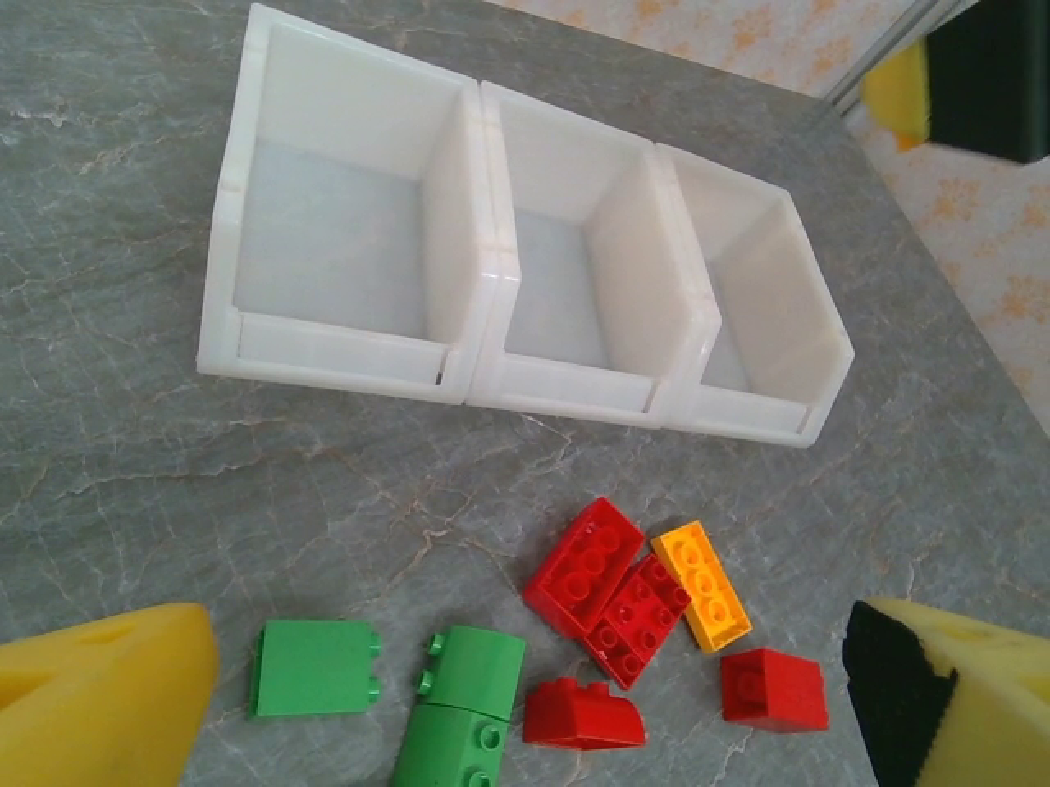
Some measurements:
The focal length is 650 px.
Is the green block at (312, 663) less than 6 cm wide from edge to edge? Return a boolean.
true
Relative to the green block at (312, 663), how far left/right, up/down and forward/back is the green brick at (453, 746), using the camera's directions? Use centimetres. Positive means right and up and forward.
4.9, -3.7, 1.3
